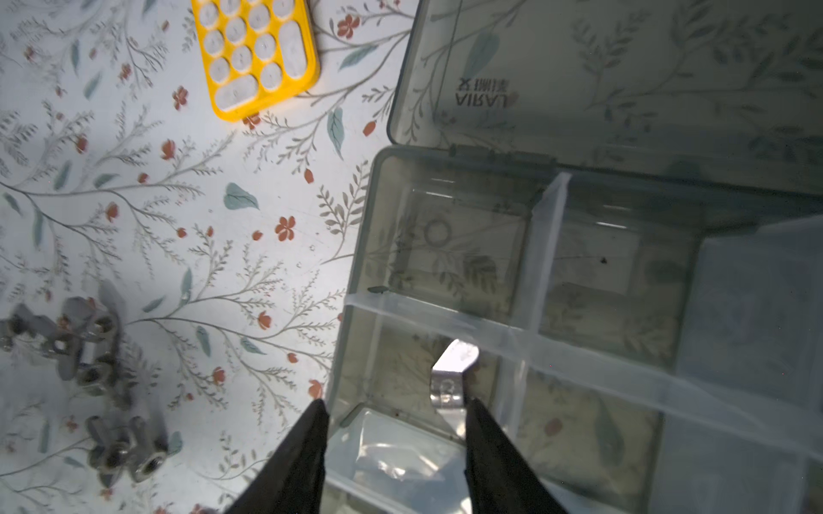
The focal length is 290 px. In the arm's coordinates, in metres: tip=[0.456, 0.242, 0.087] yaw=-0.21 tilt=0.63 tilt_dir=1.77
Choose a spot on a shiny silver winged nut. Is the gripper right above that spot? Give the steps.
Shiny silver winged nut: pixel (452, 378)
Spot straight below the gripper: (430, 359)
Error right in the image ≈ 0.014 m
Error up in the image ≈ -0.004 m
Image right, in the arm's axes = (cos(yaw), sin(yaw)) = (cos(-0.21), sin(-0.21)) = (0.978, -0.208)
Image up, in the arm's axes = (-sin(yaw), cos(yaw)) = (0.208, 0.978)
Move = error right × image right + error up × image up = 0.014 × (0.978, -0.208) + (-0.004) × (0.208, 0.978) = (0.013, -0.007) m
Target = tip + move = (0.456, 0.242) + (0.013, -0.007) = (0.469, 0.235) m
Length of the move = √(0.013² + (-0.007)²) = 0.015 m
Lined up (within 0.02 m)? 0.015 < 0.02, so yes
